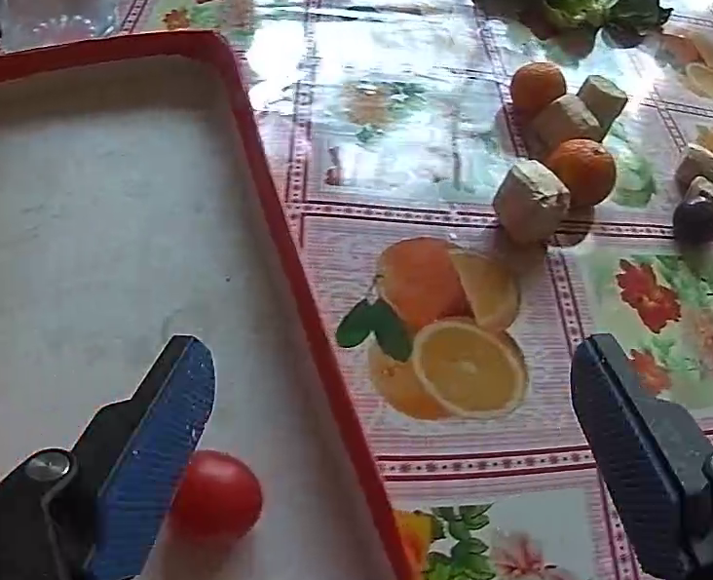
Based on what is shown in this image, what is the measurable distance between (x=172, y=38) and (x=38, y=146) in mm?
98

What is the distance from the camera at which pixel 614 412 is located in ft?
0.307

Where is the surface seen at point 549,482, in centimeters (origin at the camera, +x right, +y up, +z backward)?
(7.2, -7.6, -21.5)

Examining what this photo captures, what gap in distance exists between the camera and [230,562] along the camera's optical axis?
18.5 centimetres

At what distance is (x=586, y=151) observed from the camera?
286 mm

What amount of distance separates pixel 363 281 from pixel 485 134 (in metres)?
0.130

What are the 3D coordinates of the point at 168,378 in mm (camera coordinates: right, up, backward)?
(-33, -16, -102)

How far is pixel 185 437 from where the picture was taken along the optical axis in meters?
0.103

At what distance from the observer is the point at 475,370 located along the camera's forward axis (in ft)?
0.793

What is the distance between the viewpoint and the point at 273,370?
22.9 cm

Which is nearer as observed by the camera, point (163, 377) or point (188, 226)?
point (163, 377)

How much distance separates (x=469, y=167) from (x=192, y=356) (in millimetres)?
232

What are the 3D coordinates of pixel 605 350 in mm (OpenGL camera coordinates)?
(46, -13, -105)

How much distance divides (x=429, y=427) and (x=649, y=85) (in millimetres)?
322

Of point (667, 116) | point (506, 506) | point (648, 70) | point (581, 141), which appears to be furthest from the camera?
point (648, 70)

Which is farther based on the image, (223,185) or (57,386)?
(223,185)

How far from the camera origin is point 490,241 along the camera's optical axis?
0.283m

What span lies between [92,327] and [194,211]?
0.074 metres

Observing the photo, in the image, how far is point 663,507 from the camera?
7.3 cm

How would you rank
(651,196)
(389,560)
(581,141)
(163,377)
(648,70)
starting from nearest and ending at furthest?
(163,377)
(389,560)
(581,141)
(651,196)
(648,70)

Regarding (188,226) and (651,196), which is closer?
(188,226)

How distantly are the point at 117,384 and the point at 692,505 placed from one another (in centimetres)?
20.0

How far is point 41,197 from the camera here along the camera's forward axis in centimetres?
26.0
